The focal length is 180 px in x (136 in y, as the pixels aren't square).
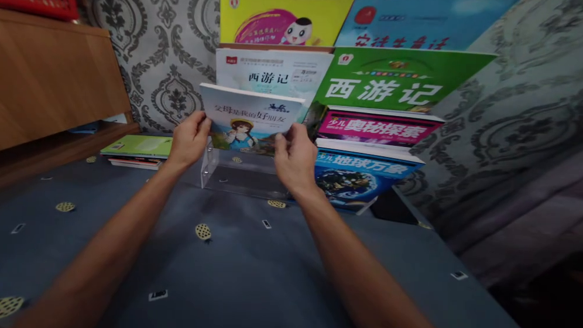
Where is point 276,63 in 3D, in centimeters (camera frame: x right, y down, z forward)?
(-2.1, -20.0, 27.4)

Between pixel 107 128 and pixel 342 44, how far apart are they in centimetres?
79.5

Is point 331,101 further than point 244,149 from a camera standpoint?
No

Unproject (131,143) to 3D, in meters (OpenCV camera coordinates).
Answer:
(-0.469, -0.077, 0.435)

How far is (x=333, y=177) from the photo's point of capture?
0.392 m

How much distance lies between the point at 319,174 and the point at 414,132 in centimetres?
15.9

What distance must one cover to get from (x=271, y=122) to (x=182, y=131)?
0.456ft

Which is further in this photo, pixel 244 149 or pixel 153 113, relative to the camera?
pixel 153 113

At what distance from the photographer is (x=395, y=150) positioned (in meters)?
0.374

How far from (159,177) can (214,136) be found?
0.160 metres

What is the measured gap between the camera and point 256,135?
0.327 m

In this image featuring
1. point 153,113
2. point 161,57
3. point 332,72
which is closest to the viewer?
point 332,72

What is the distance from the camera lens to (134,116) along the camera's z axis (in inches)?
23.35

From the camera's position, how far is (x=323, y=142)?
347mm

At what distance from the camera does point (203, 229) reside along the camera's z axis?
32.3cm

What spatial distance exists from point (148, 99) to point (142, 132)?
0.678 ft

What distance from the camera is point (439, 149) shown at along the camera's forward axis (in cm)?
82.3

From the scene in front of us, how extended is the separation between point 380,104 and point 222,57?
0.273 metres

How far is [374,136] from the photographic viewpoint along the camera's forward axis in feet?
1.187

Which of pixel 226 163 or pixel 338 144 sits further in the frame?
pixel 226 163

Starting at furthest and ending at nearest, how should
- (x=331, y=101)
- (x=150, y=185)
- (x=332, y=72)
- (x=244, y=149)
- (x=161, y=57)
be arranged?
(x=161, y=57) → (x=244, y=149) → (x=331, y=101) → (x=332, y=72) → (x=150, y=185)

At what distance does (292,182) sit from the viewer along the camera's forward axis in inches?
10.55

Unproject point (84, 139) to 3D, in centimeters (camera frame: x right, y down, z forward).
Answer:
(-68.3, -10.5, 43.2)
